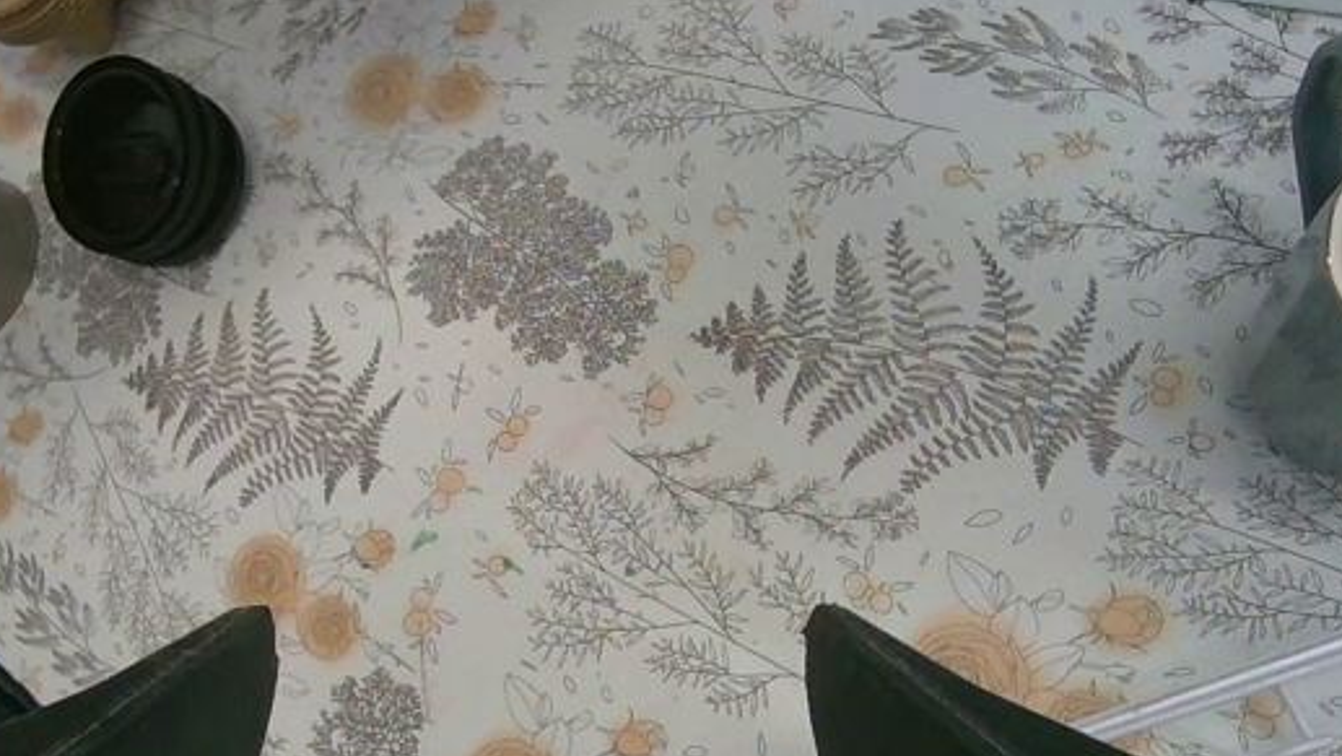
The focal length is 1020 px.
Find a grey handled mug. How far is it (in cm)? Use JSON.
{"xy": [1314, 326], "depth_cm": 24.9}
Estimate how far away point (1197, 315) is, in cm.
34.6
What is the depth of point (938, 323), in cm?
37.6
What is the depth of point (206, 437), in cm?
48.2
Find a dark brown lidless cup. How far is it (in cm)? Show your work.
Location: (144, 157)
Edges: (47, 132), (242, 196)
Size in the image = √((242 − 47)² + (196 − 132)²) = 205 px
Actual size ≈ 9.4 cm
Distance from the camera = focal length × actual size / size in the image = 1020 × 9.4 / 205 = 46.8 cm
